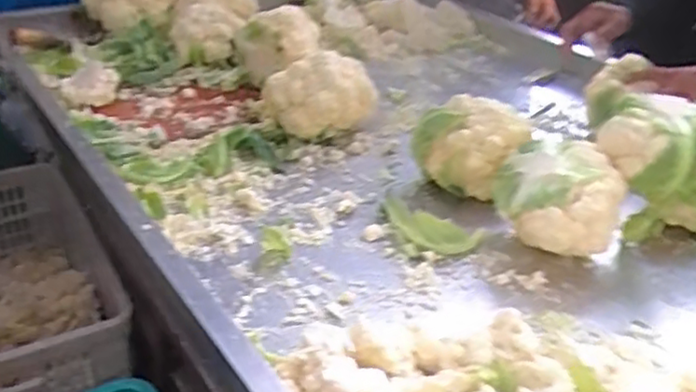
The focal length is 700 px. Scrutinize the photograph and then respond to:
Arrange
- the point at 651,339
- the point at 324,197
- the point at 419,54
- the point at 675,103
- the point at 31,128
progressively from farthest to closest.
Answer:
the point at 419,54
the point at 31,128
the point at 324,197
the point at 675,103
the point at 651,339

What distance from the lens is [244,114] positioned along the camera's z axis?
1.256 metres

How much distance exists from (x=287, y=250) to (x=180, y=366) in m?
0.203

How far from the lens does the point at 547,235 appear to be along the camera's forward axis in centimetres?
89.2

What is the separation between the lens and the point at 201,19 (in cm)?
141.5

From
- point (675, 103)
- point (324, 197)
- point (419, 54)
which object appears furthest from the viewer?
point (419, 54)

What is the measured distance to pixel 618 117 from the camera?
93.2 centimetres

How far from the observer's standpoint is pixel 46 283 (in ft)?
3.773

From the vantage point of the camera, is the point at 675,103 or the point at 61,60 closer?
the point at 675,103

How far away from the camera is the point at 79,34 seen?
1.656m

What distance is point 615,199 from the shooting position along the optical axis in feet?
2.852

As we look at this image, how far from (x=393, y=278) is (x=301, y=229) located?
0.502 ft

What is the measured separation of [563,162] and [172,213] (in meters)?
0.528

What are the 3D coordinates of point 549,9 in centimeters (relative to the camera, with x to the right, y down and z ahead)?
(56.2, -52.0, 195.7)

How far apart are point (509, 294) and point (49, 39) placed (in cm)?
106.6

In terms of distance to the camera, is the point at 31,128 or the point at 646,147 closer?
the point at 646,147

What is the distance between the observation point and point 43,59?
1403 millimetres

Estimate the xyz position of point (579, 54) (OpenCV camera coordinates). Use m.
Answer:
(0.466, -0.284, 1.407)

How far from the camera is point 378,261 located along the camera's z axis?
93.1 cm

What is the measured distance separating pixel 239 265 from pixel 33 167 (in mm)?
618

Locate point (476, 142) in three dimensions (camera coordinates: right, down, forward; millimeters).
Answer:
(188, -79, 1029)

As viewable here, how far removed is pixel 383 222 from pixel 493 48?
2.552 ft

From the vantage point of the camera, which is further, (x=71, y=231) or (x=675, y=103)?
(x=71, y=231)
